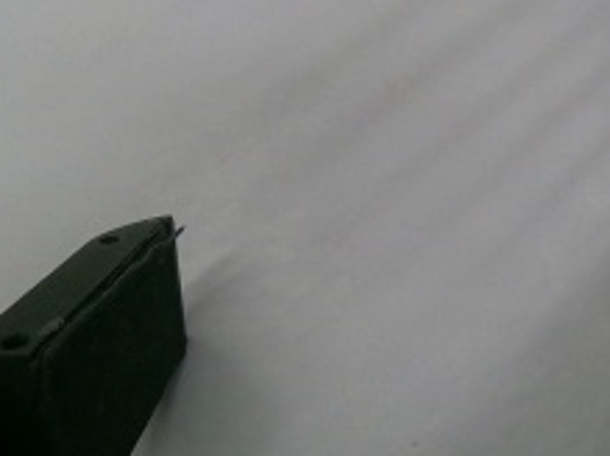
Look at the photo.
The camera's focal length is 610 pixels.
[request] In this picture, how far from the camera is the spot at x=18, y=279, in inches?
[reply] 4.5 inches
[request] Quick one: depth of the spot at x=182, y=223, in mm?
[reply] 117 millimeters
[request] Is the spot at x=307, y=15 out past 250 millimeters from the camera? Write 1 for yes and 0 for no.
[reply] 0
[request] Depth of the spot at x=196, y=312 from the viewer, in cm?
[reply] 10.9 centimeters
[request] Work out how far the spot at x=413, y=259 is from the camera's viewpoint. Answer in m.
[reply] 0.108 meters
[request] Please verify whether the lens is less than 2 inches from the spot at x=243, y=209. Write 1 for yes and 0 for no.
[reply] 0
